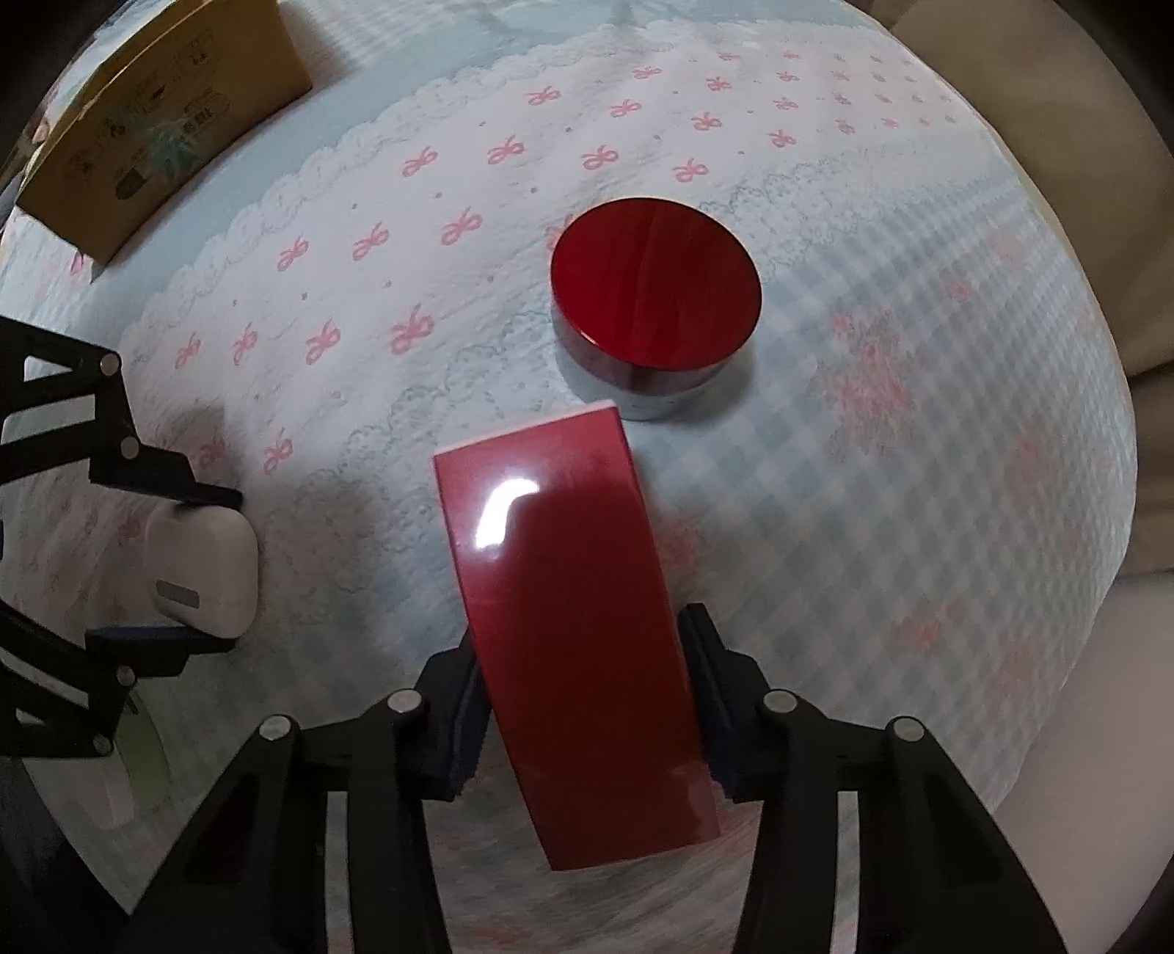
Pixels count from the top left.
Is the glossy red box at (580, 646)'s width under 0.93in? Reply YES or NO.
NO

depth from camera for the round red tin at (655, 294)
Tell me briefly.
Around 3.6in.

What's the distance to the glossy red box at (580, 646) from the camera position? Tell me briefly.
I'd say 3.2in.

